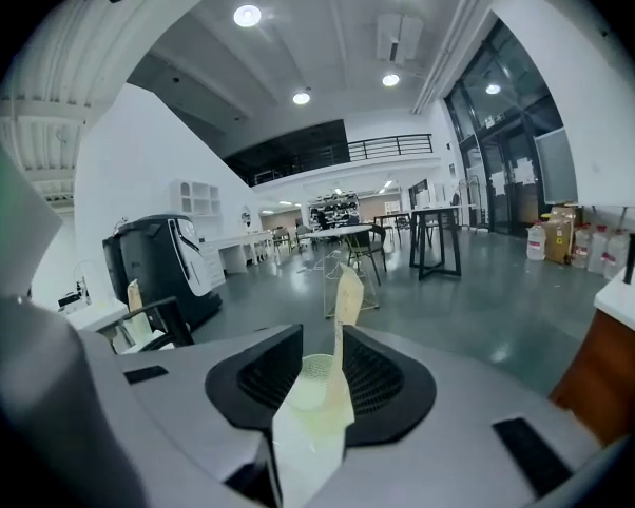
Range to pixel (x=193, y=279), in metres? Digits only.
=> 1.30
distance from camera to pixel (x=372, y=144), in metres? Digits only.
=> 5.08
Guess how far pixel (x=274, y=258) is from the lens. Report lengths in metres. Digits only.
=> 4.13
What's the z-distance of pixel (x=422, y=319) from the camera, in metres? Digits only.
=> 0.96
